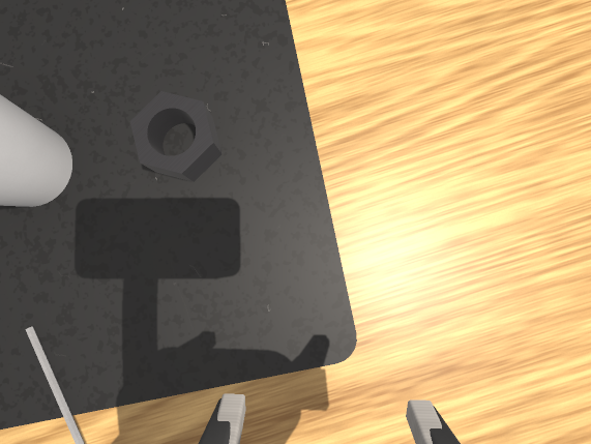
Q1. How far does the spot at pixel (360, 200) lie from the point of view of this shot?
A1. 192 millimeters.

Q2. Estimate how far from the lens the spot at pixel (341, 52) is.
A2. 199 millimeters.

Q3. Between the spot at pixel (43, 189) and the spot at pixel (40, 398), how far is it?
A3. 112 millimeters.

